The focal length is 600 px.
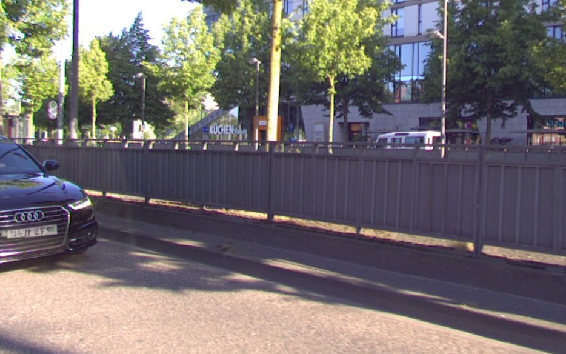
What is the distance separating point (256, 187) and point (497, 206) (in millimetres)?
3319

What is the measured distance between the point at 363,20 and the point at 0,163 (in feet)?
49.6

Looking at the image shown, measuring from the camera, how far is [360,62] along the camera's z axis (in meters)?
23.5

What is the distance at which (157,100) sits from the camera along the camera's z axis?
61.8m

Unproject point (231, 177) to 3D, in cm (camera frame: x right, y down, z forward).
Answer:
(-63, 0, 789)

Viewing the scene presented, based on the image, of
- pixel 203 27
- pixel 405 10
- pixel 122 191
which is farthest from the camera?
pixel 405 10

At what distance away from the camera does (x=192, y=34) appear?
3017 centimetres

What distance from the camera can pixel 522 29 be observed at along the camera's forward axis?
1125 inches

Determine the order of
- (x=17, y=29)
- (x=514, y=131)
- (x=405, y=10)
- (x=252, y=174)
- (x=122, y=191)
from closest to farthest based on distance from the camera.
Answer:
1. (x=252, y=174)
2. (x=122, y=191)
3. (x=17, y=29)
4. (x=514, y=131)
5. (x=405, y=10)

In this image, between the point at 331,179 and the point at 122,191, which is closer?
the point at 331,179

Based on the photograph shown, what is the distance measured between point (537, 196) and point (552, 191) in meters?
0.14

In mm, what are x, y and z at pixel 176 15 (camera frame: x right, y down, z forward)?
(-5145, -7684, 29909)

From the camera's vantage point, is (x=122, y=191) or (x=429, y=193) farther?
(x=122, y=191)

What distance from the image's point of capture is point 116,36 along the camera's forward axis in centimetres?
6182

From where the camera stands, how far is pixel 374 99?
3706cm

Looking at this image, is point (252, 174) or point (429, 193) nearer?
point (429, 193)

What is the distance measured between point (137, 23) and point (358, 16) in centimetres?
4268

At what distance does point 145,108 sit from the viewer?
59078 millimetres

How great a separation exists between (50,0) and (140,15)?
156 ft

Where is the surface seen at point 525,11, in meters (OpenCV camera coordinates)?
(12.02, -7.93, 28.27)

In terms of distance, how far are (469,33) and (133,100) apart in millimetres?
37694

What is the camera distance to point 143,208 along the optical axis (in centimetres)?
914

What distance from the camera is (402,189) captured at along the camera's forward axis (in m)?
5.85
